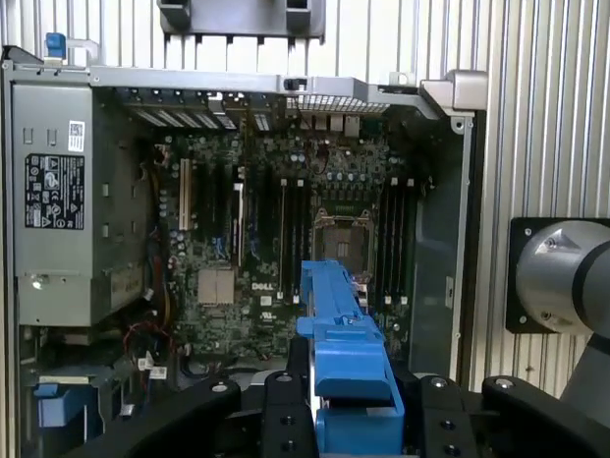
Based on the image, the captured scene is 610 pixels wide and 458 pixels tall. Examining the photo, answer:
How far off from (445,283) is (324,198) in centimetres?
17.9

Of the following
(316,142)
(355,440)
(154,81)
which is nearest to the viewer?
(355,440)

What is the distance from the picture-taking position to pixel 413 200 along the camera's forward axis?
0.497 meters

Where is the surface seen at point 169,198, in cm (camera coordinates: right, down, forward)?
(-16.8, -3.8, 48.1)

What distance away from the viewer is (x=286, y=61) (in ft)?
1.655

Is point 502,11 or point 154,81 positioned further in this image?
point 502,11

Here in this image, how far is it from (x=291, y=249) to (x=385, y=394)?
1.267ft

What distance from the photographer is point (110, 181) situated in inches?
14.55

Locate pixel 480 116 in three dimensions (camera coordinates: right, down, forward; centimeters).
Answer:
(16.0, -10.2, 35.3)

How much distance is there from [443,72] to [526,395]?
50.2 cm

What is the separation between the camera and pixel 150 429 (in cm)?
8.8

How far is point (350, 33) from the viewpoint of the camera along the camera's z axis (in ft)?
1.681

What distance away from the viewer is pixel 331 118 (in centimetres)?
45.7

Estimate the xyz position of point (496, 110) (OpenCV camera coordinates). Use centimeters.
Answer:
(25.8, -15.9, 52.3)

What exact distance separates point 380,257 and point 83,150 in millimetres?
349

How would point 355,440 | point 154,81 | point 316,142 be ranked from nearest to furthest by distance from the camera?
point 355,440
point 154,81
point 316,142

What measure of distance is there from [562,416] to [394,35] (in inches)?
20.55

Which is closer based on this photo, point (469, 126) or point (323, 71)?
point (469, 126)

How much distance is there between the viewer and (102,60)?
489mm

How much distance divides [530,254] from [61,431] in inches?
23.65

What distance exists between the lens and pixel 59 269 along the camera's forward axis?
0.338m

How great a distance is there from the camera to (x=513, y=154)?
0.527 m

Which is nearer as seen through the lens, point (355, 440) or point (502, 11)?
point (355, 440)
